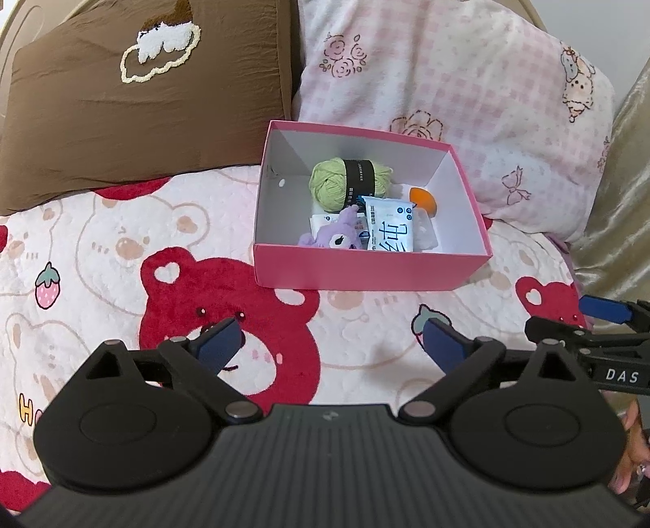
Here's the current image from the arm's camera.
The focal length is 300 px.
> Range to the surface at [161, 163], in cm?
I'd say 42 centimetres.
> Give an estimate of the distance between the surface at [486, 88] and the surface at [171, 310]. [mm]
The distance is about 554 millimetres.
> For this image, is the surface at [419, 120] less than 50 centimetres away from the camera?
Yes.
